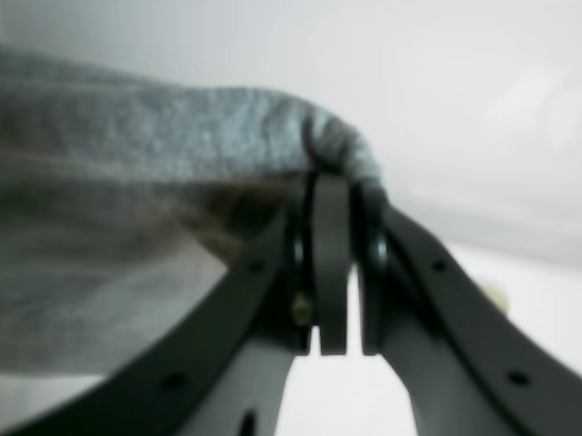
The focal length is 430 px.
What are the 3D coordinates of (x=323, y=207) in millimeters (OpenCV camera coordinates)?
(8, -2, 100)

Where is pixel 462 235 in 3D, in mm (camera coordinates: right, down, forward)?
(273, 28, 662)

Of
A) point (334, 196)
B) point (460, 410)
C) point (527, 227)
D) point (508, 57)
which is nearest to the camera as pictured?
point (460, 410)

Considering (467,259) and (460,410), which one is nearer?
(460,410)

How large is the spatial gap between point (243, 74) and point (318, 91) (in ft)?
0.333

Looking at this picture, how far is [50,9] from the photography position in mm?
600

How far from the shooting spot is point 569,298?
0.531 metres

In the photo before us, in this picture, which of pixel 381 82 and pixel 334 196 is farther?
pixel 381 82

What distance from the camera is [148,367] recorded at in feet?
0.207

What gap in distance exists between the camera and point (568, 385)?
0.053 meters

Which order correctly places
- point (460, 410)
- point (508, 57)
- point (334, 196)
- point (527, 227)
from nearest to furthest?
point (460, 410) < point (334, 196) < point (508, 57) < point (527, 227)

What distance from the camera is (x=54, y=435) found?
5.3cm

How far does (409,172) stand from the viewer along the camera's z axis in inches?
24.48

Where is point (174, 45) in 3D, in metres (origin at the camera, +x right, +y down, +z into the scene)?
(-0.146, -0.221, 0.582)

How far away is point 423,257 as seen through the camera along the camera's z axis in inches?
3.26

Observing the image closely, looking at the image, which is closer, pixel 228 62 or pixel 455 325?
pixel 455 325

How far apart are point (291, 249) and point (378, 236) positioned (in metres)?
0.019

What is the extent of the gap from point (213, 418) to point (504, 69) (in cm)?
51.0

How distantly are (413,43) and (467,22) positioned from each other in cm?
6.1

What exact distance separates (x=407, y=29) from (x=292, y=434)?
45.0 centimetres

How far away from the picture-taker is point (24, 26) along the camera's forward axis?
63.7cm

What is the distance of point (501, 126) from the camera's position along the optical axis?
20.27 inches

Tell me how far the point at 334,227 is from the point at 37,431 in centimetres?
6.1
